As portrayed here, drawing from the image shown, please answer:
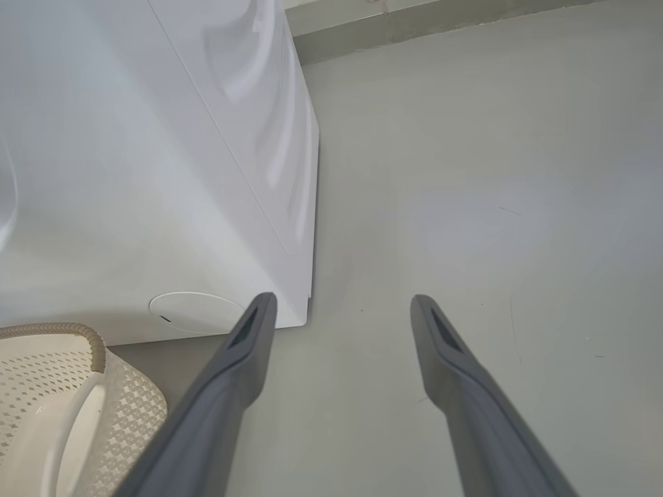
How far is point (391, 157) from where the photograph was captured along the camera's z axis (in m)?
0.571

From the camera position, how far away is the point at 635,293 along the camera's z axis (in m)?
0.344

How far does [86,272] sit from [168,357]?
7.32 inches

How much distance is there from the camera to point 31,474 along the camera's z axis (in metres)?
0.399

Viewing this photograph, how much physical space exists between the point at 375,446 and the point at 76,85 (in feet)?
1.174

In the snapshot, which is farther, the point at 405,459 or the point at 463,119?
the point at 463,119

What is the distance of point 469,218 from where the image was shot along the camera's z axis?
456mm

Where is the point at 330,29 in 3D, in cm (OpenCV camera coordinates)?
(-0.1, -50.7, 77.5)

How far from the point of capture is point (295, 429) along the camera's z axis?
353 mm

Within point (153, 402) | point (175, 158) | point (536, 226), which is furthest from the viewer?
point (536, 226)

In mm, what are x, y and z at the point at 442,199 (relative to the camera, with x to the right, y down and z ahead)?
(161, -70, 489)

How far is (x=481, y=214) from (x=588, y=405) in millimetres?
247

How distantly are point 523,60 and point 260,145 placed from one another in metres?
0.602

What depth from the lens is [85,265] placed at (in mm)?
293

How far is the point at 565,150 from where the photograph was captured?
483mm

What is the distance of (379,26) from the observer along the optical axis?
767 mm

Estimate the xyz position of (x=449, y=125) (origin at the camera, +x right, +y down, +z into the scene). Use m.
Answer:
(0.205, -0.212, 0.582)

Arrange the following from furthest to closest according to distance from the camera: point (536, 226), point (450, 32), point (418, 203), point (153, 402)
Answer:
point (450, 32) → point (418, 203) → point (536, 226) → point (153, 402)

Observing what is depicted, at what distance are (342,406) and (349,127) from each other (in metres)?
0.499

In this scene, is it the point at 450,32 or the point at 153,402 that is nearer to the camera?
the point at 153,402

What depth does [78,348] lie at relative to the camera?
0.359 m

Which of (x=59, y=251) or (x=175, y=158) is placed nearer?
(x=175, y=158)

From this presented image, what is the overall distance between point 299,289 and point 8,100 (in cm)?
28.7
